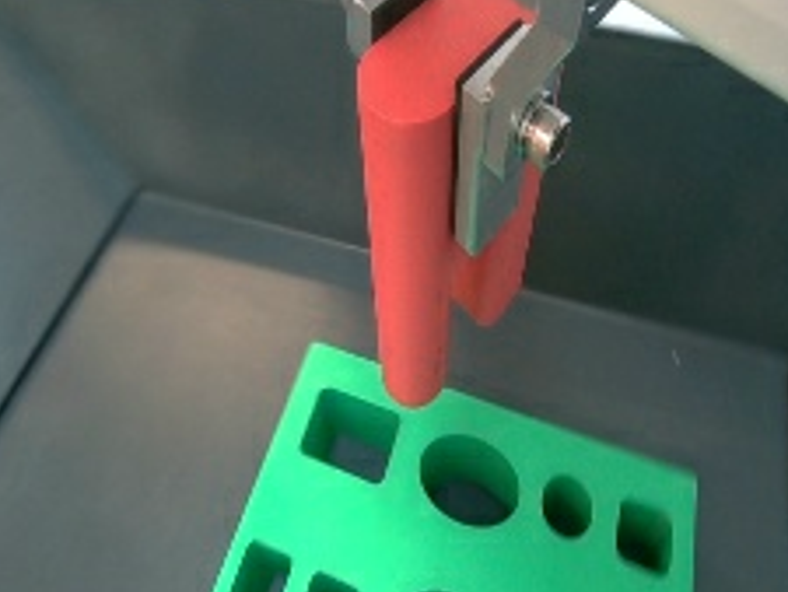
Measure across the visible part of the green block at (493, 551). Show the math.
Actual size ≈ 23.7 cm
Endpoints: (235, 542), (690, 558)
Size in pixels = sqrt((690 - 235)^2 + (558 - 542)^2) = 455 px
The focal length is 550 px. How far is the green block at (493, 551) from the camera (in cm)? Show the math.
Depth = focal length * actual size / size in pixels = 550 * 23.7 / 455 = 28.6 cm
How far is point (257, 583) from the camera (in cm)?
30.9
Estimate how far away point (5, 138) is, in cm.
43.9
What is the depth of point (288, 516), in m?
0.298
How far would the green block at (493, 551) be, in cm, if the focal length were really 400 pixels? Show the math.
Depth = focal length * actual size / size in pixels = 400 * 23.7 / 455 = 20.8 cm
